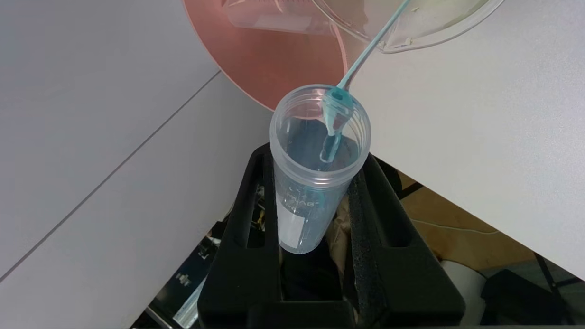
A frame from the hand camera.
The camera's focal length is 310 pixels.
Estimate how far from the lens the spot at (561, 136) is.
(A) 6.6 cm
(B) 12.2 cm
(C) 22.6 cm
(C)
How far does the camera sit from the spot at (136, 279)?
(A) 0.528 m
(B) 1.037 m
(A)
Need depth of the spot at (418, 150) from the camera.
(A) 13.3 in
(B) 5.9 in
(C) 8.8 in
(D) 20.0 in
(A)
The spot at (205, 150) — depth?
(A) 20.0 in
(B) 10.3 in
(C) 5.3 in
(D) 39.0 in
(A)
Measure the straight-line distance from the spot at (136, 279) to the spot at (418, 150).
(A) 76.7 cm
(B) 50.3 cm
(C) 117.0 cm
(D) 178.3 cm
(B)
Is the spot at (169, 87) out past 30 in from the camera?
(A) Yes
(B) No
(B)
